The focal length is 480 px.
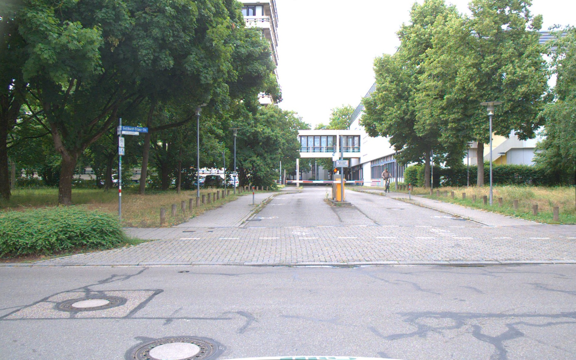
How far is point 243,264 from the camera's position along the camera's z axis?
9225 millimetres

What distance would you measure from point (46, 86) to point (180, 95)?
620 centimetres

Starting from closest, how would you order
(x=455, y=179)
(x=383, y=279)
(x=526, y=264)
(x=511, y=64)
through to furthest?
(x=383, y=279), (x=526, y=264), (x=511, y=64), (x=455, y=179)

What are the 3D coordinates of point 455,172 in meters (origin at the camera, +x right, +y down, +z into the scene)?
(13.57, -0.36, 40.26)

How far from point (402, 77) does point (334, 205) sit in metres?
15.6

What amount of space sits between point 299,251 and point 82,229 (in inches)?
188

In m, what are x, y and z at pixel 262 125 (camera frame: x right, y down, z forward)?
(-2.76, -4.49, 44.18)

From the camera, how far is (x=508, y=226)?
48.2 ft

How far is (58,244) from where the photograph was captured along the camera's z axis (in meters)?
10.2

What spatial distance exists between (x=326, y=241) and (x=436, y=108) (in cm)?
2146

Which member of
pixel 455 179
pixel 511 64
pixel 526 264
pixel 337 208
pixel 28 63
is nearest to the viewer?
pixel 526 264

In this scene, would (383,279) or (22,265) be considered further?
(22,265)

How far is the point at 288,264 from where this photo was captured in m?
9.31

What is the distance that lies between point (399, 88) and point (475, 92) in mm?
7371

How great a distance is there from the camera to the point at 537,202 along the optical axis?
1946cm

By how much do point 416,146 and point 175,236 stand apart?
3200 cm

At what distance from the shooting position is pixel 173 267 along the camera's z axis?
902 cm

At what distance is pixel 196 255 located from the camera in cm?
1002

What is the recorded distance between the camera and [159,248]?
1103 centimetres

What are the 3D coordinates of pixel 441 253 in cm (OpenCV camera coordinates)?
(311, 153, 1013)

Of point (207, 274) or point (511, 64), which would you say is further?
point (511, 64)

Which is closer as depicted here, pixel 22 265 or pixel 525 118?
pixel 22 265

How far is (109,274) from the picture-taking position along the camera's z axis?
8.40 metres
